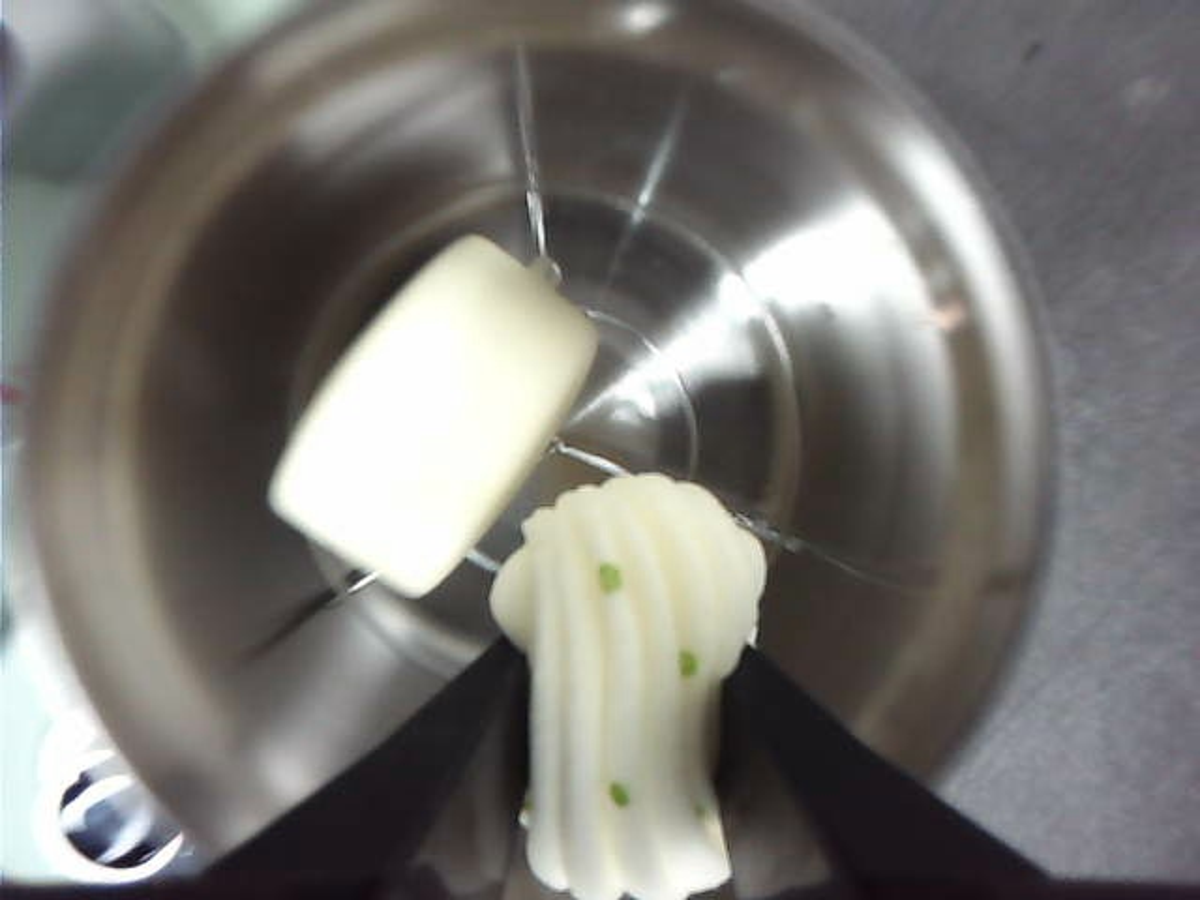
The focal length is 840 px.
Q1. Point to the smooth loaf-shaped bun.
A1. (435, 419)

